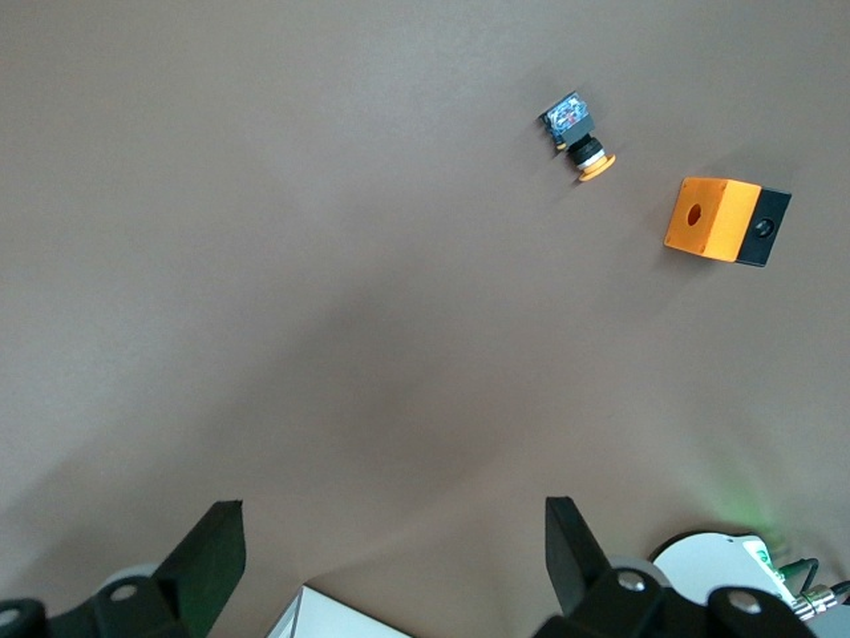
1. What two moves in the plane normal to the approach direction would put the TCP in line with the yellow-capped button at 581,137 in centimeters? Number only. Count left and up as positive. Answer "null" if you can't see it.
-15.9, 19.5
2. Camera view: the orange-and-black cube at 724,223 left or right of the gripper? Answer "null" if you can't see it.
right
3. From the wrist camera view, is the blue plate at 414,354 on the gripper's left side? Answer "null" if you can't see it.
null
